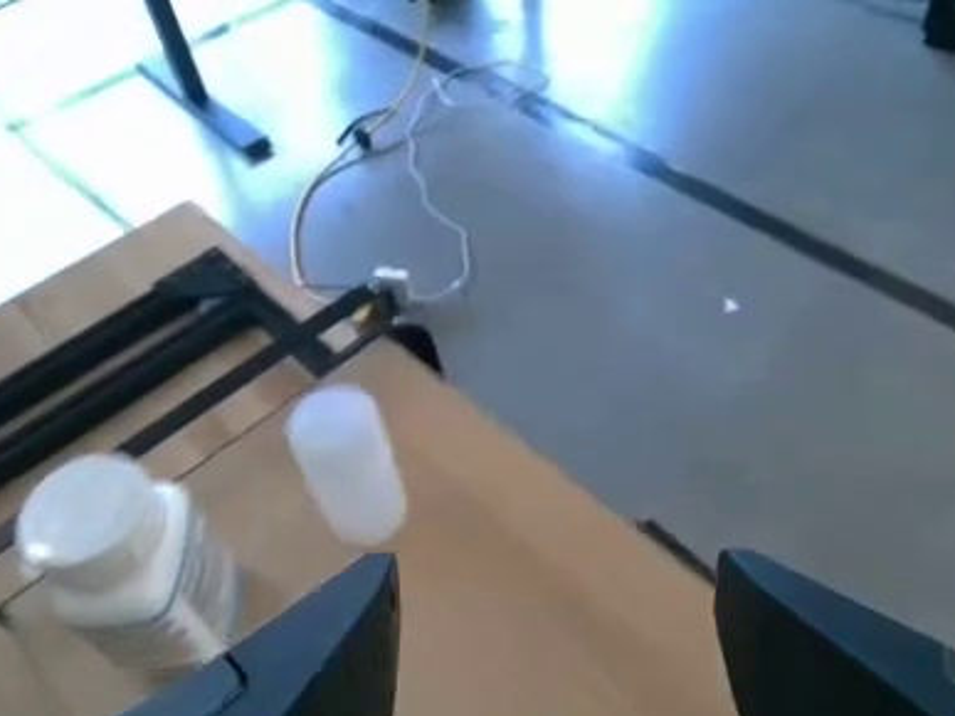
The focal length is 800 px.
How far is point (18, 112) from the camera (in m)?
2.53
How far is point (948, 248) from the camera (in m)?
1.80
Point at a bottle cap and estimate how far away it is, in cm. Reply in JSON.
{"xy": [92, 507], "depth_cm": 23.5}
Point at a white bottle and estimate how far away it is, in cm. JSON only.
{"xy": [136, 566], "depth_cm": 23.7}
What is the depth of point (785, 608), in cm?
8.6
